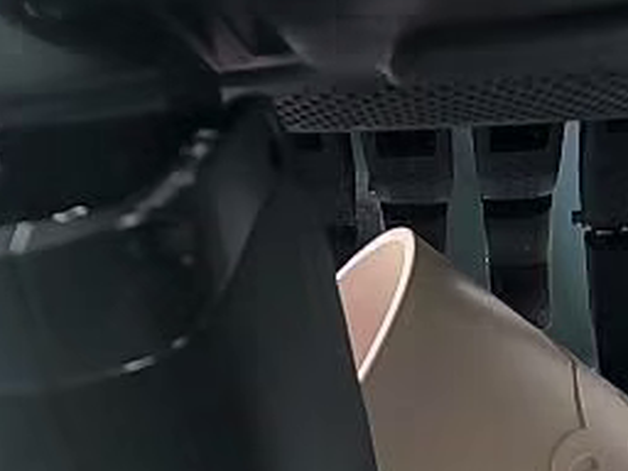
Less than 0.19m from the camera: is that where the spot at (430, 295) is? Yes
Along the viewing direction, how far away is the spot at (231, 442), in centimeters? 6cm
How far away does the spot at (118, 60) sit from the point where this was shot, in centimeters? 6cm
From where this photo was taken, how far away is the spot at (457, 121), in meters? 0.09m
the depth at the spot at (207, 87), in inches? 2in
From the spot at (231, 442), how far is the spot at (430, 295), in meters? 0.05m
